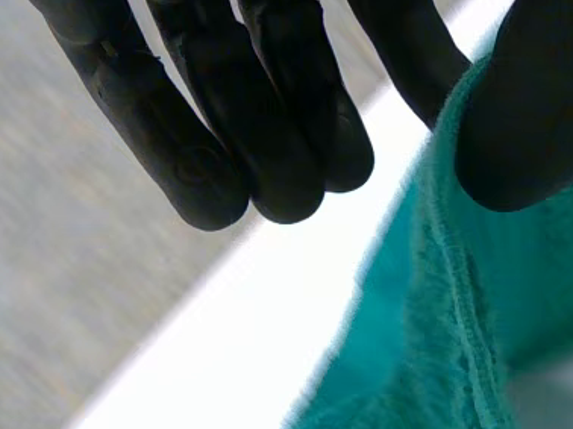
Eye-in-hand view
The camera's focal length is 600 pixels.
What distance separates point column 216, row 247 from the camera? About 62.9 cm
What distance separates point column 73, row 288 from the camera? About 60.2 cm
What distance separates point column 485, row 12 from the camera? About 61.4 cm
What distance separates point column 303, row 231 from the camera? About 52.9 cm
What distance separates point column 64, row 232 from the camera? About 59.1 cm
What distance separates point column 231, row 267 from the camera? About 59.9 cm
